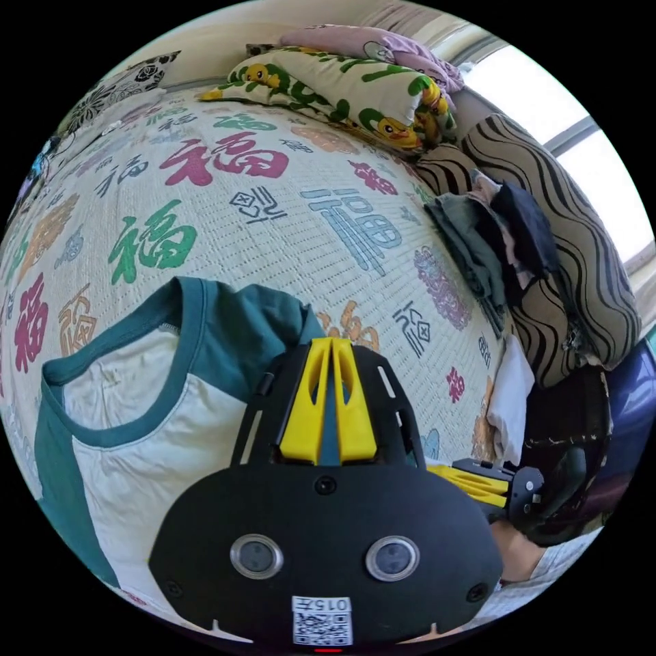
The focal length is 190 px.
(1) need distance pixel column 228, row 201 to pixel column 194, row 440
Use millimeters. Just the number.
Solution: 300
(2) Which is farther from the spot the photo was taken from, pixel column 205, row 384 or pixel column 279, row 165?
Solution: pixel column 279, row 165
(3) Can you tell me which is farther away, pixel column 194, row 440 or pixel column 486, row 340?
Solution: pixel column 486, row 340
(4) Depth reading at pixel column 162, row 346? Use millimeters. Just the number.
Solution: 143
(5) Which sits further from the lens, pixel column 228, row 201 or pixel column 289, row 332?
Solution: pixel column 228, row 201
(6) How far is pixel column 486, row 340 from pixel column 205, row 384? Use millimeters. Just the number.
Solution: 600
